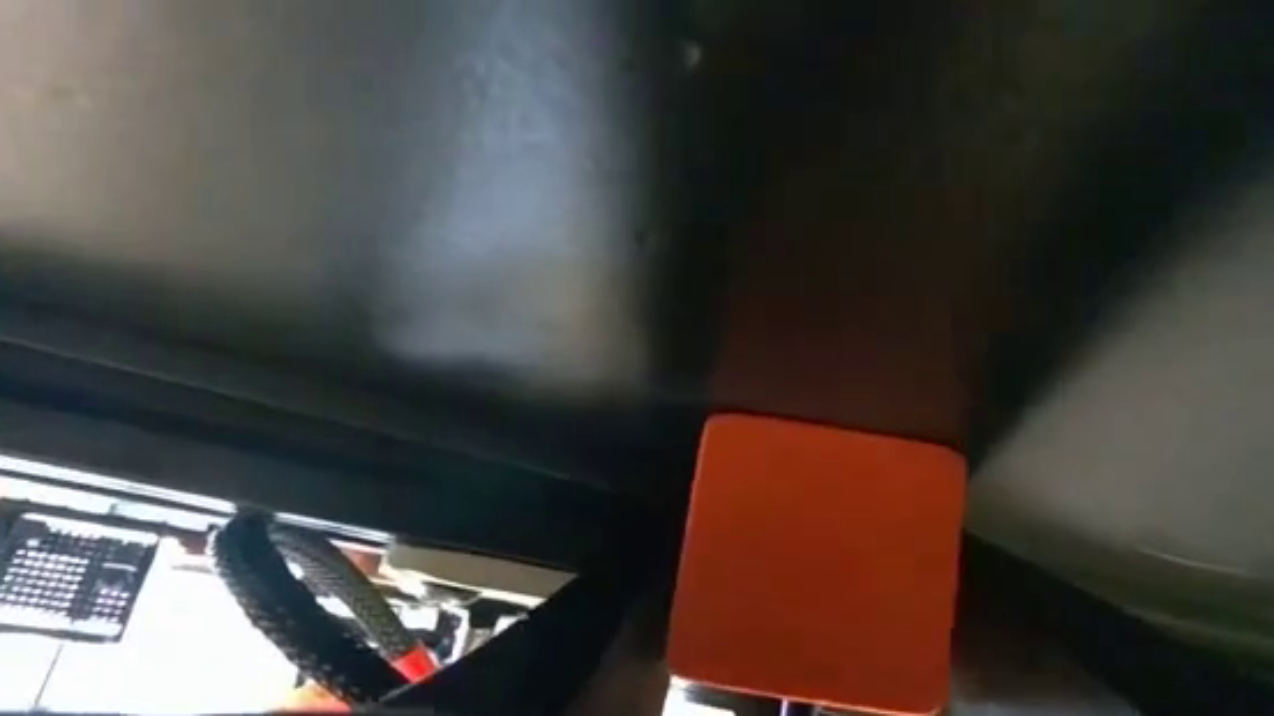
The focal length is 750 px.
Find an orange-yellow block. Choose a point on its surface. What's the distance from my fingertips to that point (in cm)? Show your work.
Where the fingertips would meet: pixel (805, 554), depth ~ 11.0 cm
Orange-yellow block: pixel (818, 569), depth ~ 8.0 cm
Forward = object depth - fingertip depth = 8.0 - 11.0 = -3.0 cm
Right of the fingertips ~ -0.1 cm
Down from the fingertips ~ -0.3 cm
Straight-line distance = sqrt(forward**2 + right**2 + down**2) = sqrt((-3.0)**2 + (-0.1)**2 + (-0.3)**2) = 3.0 cm
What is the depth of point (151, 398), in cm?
9.5
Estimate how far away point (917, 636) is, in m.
0.078
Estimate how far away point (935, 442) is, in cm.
8.3
